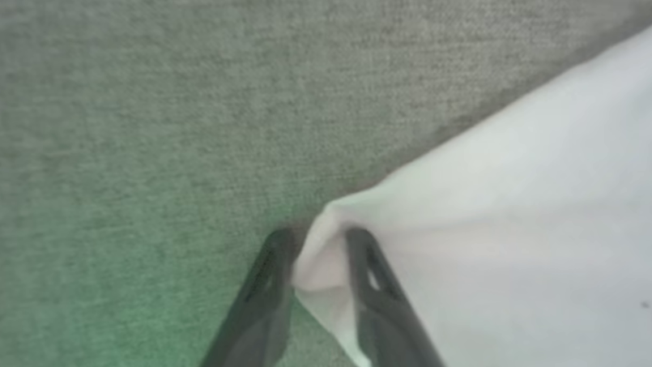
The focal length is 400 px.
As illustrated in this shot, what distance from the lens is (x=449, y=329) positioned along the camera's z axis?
0.100 m

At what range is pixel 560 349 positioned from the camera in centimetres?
10.7

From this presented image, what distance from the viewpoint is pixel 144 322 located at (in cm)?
9.1

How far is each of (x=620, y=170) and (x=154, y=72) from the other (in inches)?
4.38

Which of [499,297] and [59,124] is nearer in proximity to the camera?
[59,124]

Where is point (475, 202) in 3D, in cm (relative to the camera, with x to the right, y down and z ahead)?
(3.5, 0.4, 9.3)

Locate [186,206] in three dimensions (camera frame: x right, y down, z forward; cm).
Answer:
(-3.0, 0.5, 8.7)

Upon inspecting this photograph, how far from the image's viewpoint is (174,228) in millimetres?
87

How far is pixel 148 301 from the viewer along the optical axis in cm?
9.0

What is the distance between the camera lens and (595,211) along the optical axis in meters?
0.099

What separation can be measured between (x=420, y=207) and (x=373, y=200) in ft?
0.037

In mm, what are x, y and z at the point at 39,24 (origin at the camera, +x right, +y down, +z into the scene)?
(-57, -31, 77)

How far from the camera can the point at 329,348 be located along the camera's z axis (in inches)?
3.89

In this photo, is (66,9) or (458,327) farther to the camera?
(458,327)

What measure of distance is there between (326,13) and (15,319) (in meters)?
0.096

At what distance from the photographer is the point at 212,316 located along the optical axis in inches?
3.65

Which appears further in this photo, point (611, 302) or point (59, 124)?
point (611, 302)

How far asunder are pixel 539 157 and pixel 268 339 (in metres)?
0.072

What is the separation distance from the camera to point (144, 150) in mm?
83

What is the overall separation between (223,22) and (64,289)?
0.068 m

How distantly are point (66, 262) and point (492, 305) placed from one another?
101mm
